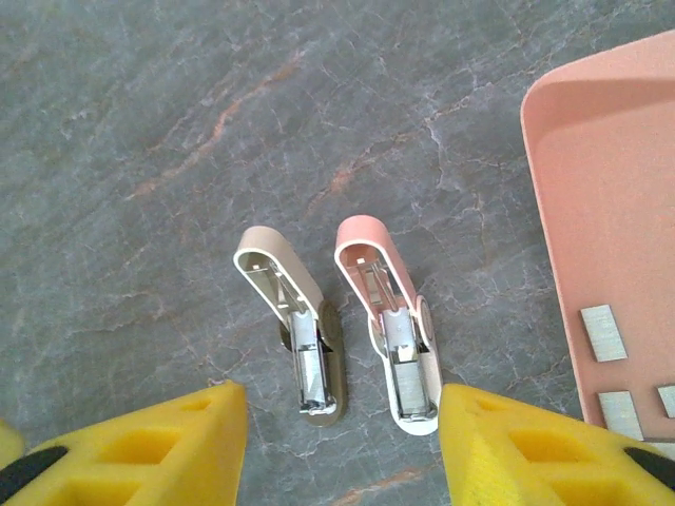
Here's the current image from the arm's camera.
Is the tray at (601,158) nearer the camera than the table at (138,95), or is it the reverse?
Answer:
The tray
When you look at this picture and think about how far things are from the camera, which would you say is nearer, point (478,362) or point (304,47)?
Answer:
Point (478,362)
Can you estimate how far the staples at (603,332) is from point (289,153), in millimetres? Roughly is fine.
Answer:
205 mm
